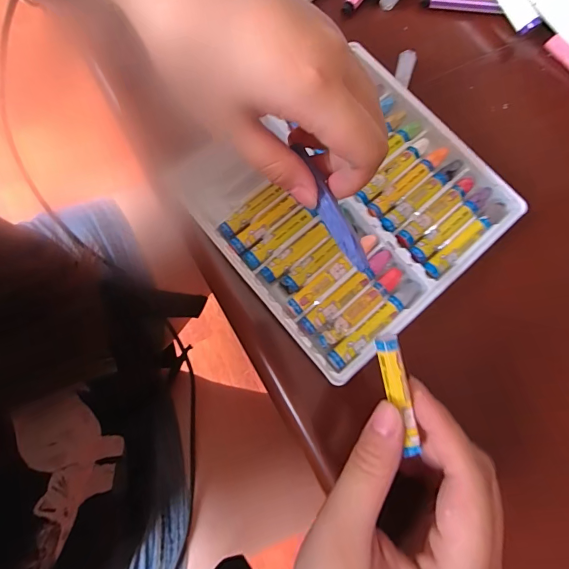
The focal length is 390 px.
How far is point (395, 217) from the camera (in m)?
0.247
